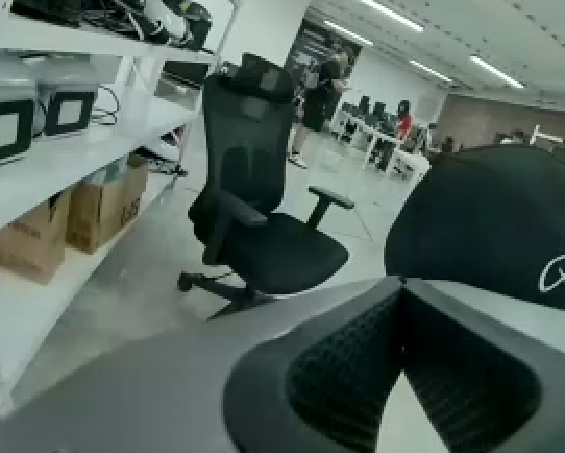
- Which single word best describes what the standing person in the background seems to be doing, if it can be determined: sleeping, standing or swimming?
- Standing
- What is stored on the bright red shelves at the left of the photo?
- The shelves are white; they hold boxes and equipment.
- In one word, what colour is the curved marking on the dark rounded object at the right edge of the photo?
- White
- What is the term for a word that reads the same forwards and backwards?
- A palindrome
- I'm trying to figure out if the spot at (476, 103) or the spot at (513, 220) is closer to the camera. Which?
- The spot at (513, 220) is closer to the camera.
